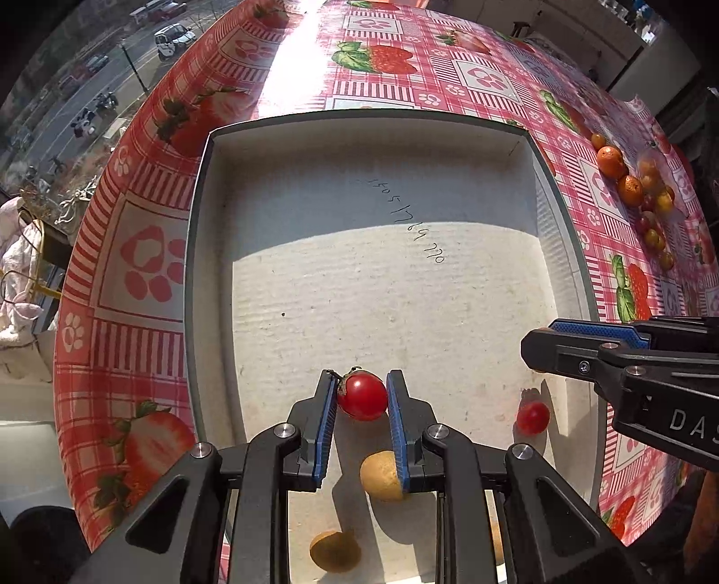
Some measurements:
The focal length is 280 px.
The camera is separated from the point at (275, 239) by 140 millimeters.
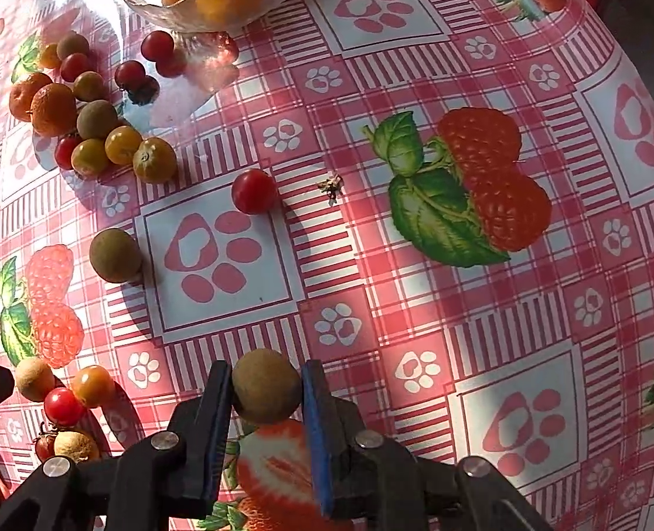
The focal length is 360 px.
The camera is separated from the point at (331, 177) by 160 millimeters.
